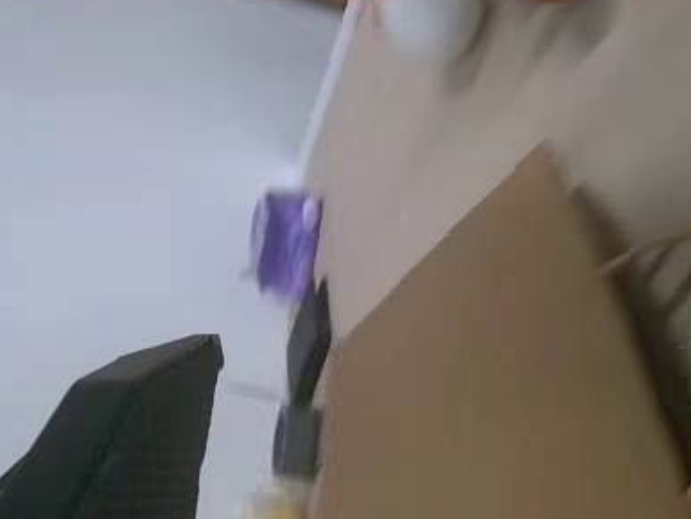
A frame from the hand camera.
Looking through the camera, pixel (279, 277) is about 80.9 centimetres away.
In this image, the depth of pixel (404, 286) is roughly 30.3 centimetres.
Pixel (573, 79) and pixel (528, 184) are 7.1 centimetres apart.
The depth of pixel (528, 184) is 24.7 centimetres.
